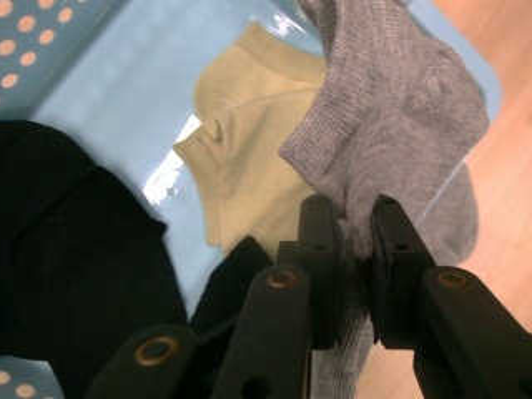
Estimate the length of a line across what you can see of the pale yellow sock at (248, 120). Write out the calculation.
Real size ≈ 13.7 cm
Edges: (237, 243), (258, 24)
Size in pixels = sqrt((258 - 237)^2 + (243 - 24)^2) = 220 px
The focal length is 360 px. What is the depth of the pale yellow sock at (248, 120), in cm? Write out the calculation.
Depth = focal length * real size / size in pixels = 360 * 13.7 / 220 = 22.4 cm
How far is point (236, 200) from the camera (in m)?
0.222
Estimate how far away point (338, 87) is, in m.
0.099
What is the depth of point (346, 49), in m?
0.097
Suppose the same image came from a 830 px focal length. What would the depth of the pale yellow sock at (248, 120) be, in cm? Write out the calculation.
Depth = focal length * real size / size in pixels = 830 * 13.7 / 220 = 51.7 cm
